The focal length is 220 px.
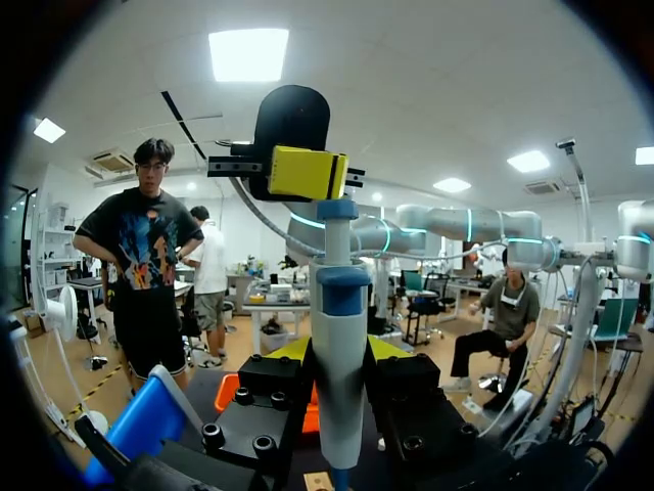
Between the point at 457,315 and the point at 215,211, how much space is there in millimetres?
5898

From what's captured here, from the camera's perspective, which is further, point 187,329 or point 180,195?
point 180,195

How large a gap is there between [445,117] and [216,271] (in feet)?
9.188

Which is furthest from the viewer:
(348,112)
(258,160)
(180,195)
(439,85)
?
(180,195)

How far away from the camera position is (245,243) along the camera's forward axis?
479.3 cm

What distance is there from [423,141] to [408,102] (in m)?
0.868

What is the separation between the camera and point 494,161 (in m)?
2.452

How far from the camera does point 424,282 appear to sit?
10.397 feet

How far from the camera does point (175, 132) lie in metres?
1.799

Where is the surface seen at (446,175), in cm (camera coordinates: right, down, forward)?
(199.9, -147.7, 343.3)

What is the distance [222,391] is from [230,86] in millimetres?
2168

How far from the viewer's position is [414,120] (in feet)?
6.391

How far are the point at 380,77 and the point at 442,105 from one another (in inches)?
28.29

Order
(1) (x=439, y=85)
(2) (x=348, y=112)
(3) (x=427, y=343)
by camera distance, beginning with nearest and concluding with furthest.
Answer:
(1) (x=439, y=85), (2) (x=348, y=112), (3) (x=427, y=343)

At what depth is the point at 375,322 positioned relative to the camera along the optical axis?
227.9 cm

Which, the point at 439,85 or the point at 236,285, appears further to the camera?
the point at 236,285

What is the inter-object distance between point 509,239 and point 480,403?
60.94 inches

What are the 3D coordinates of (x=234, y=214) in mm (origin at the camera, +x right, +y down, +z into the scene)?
(-2460, -1001, 4745)

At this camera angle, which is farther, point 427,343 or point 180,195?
point 180,195

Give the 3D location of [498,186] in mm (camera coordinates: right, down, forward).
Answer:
(3337, -1436, 3422)

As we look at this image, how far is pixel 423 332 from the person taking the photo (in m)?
2.896

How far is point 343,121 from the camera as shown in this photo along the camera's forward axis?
211.9 cm

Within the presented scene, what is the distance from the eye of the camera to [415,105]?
1.682 meters
